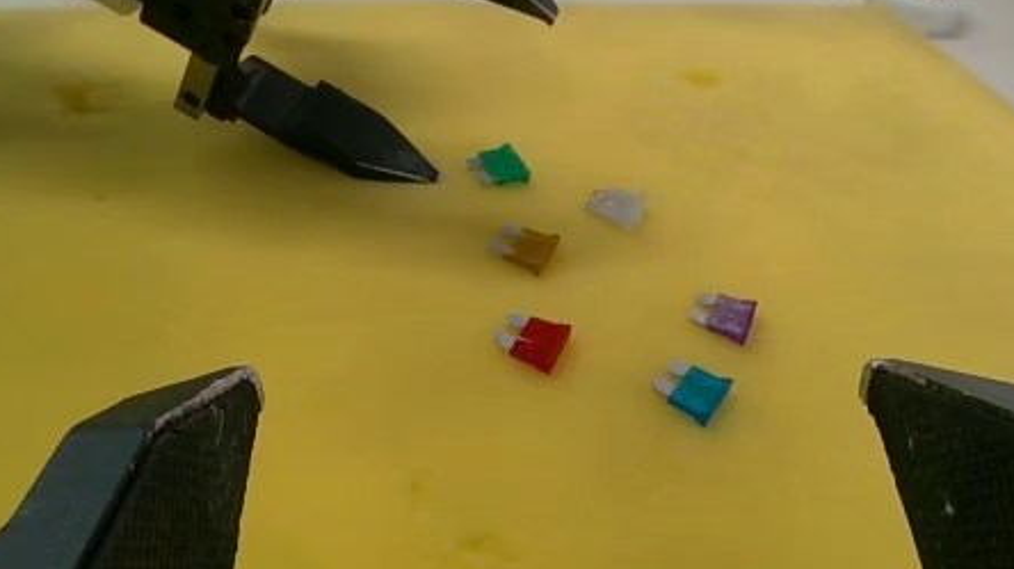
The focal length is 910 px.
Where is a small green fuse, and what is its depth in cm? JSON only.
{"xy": [496, 167], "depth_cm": 31.7}
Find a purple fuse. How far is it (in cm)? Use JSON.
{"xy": [725, 316], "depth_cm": 28.2}
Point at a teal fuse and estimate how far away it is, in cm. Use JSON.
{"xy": [690, 387], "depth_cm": 25.4}
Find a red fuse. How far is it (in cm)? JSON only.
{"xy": [537, 341], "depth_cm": 25.5}
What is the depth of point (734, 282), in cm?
29.9
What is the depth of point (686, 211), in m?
0.325
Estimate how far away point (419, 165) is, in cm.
31.0
